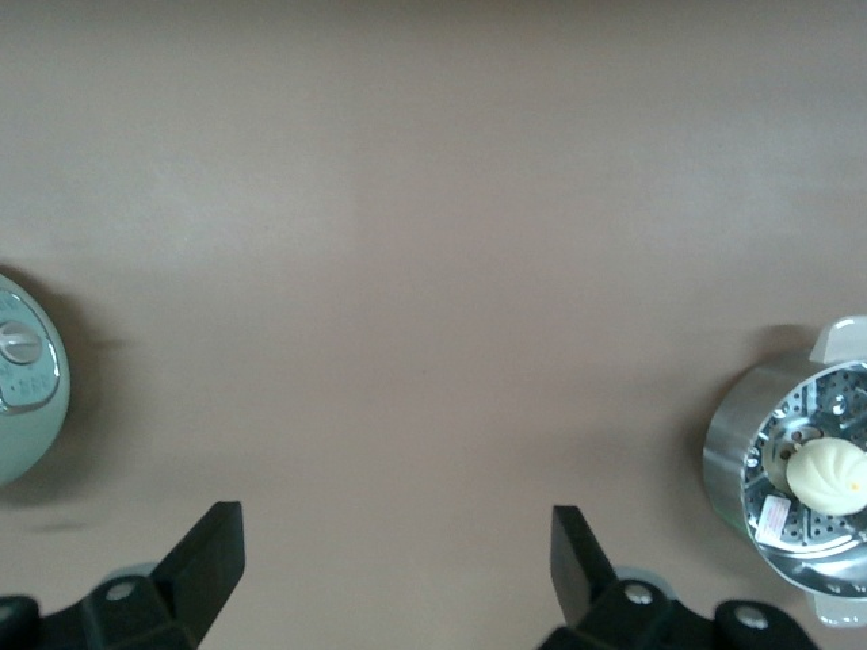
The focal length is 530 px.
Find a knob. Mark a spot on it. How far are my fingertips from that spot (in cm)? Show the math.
Where the fingertips would meet: at (402, 517), depth ≈ 16.4 cm
Knob: at (19, 341), depth ≈ 47.7 cm
Ahead = object depth - fingertip depth = 47.7 - 16.4 = 31.3 cm
Right of the fingertips ≈ -37.3 cm
Down from the fingertips ≈ -4.6 cm
Distance = sqrt(ahead^2 + right^2 + down^2) = sqrt(31.3^2 + (-37.3)^2 + (-4.6)^2) = 48.9 cm
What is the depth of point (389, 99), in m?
0.532
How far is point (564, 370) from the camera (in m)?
0.563
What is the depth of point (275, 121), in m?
0.534
